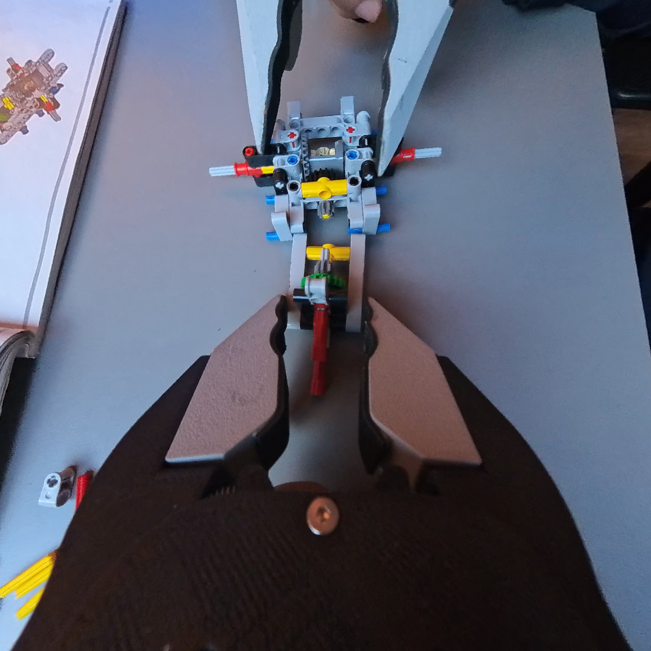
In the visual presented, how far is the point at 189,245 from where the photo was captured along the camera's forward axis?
0.163 metres

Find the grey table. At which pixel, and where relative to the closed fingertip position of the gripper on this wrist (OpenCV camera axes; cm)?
[493,317], offset (9.5, 1.0, 0.2)

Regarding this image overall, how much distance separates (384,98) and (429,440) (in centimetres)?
15.4

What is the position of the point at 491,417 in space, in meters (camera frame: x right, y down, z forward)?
(0.044, 0.025, 0.072)

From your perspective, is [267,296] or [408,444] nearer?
[408,444]

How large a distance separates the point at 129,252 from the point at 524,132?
26.6 cm

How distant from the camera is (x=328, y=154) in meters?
0.155

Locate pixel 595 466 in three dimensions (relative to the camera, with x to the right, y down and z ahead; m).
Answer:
(0.134, 0.070, 0.136)

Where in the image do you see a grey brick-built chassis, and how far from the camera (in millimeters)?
(324, 190), 145 millimeters

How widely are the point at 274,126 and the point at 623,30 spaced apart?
1.014 ft

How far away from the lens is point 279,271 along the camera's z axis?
160 mm

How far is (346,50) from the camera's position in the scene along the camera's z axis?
200 mm

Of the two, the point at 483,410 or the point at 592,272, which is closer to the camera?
the point at 483,410

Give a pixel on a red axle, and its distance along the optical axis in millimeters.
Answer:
(318,352), 128 millimeters

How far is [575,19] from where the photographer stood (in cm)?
20.9

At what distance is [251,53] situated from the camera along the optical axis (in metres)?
0.124

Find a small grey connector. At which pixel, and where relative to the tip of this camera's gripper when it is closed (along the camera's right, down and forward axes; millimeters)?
(56, 489), offset (-123, 90, -28)

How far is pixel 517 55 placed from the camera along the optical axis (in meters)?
0.200

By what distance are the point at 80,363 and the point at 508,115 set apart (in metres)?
0.307

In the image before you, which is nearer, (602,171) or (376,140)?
(376,140)

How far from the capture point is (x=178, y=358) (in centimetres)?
14.7
